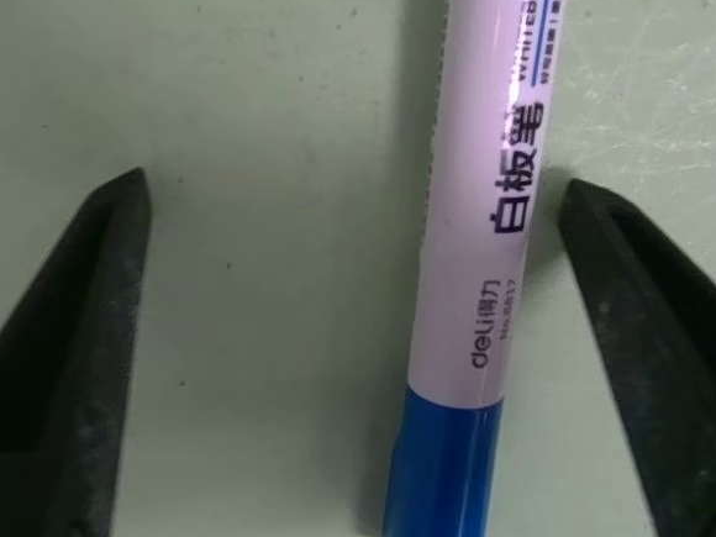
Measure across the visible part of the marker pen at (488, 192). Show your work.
Real span ≈ 1.5 cm
Edges: (430, 184), (536, 199)
Apparent span = √((536 - 430)² + (199 - 184)²) = 107 px
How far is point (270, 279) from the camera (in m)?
0.13
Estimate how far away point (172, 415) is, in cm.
13.9
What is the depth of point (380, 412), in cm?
13.9
